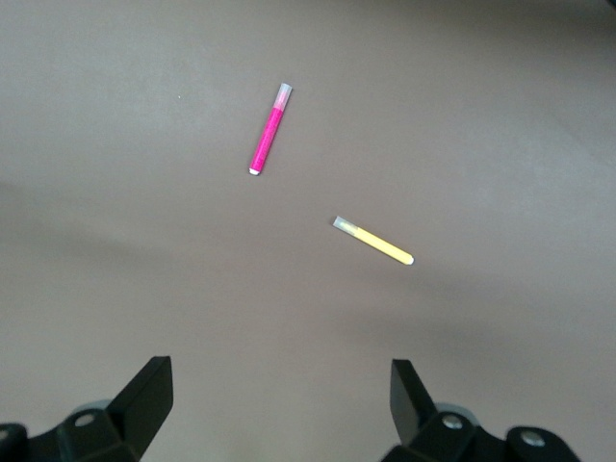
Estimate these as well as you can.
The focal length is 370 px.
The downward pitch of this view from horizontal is 81°.
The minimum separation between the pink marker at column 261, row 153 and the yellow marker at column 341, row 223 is 0.130 m.
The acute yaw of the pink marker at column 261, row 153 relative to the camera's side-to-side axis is 68°.
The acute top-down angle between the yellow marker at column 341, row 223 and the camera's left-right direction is 28°.
